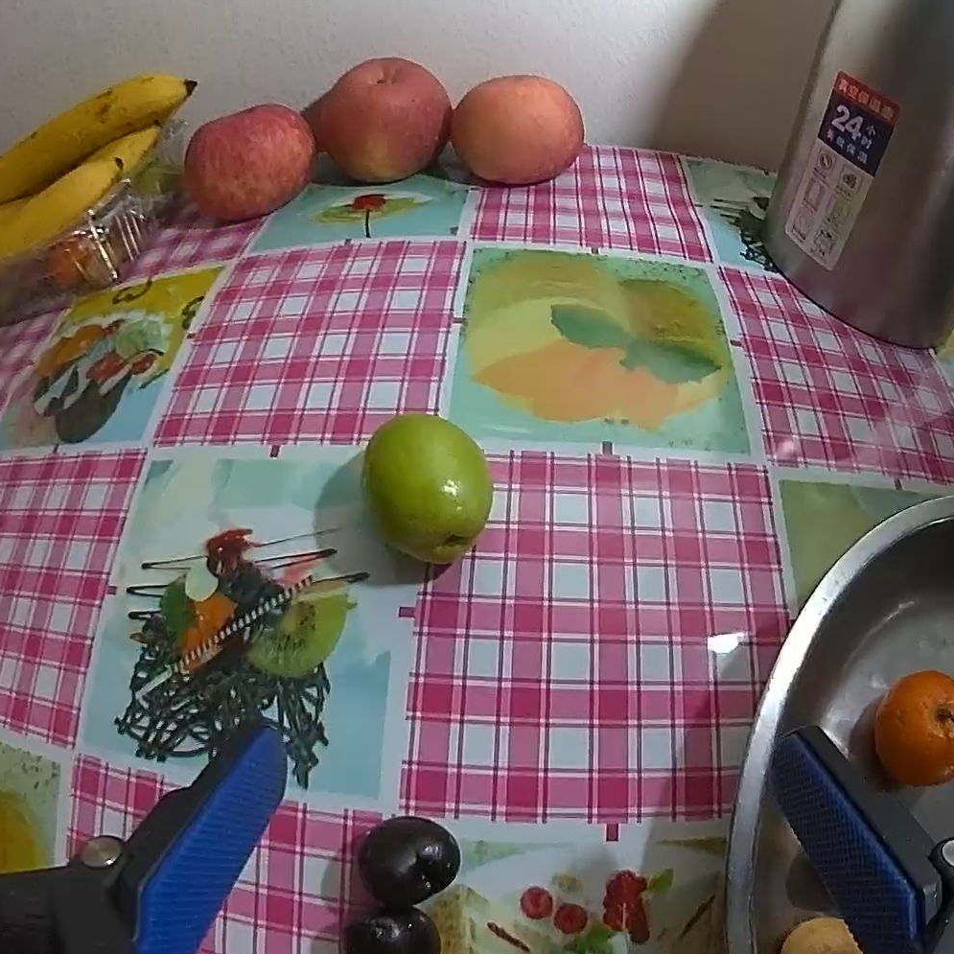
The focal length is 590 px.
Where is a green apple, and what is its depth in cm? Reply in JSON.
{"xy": [427, 486], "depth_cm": 16.3}
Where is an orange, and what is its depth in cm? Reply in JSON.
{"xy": [927, 715], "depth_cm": 14.1}
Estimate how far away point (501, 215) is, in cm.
26.9
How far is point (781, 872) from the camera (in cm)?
14.5
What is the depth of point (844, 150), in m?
0.18
